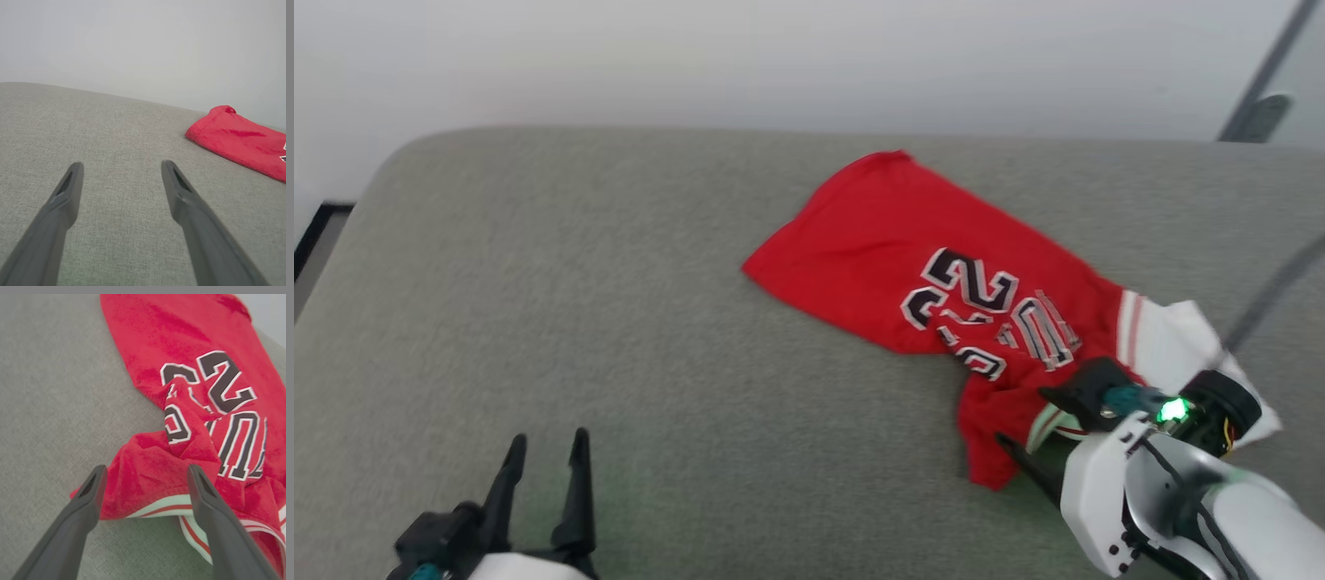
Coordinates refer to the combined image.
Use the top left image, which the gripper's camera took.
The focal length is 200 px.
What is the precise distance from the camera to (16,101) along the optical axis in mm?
353

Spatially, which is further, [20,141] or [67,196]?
[20,141]

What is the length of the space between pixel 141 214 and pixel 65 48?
1.536 feet

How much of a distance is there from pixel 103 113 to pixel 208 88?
13.62 inches

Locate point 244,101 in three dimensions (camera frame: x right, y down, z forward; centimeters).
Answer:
(29.8, -12.3, 60.6)

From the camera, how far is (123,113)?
37.9cm

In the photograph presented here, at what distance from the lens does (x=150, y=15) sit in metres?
0.45

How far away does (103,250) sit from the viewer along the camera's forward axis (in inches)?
6.96

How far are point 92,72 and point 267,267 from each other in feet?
1.73

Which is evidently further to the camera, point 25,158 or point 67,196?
point 25,158

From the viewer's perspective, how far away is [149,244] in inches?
7.50

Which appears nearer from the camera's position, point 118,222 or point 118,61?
point 118,222

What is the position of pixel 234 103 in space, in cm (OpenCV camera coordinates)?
(27.1, -11.8, 60.9)

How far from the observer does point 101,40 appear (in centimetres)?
48.0

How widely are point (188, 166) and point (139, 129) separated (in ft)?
0.35

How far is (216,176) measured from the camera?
27.9 centimetres

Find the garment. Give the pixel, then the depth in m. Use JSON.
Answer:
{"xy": [248, 147], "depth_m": 0.340}

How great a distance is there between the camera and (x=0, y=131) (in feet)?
0.88
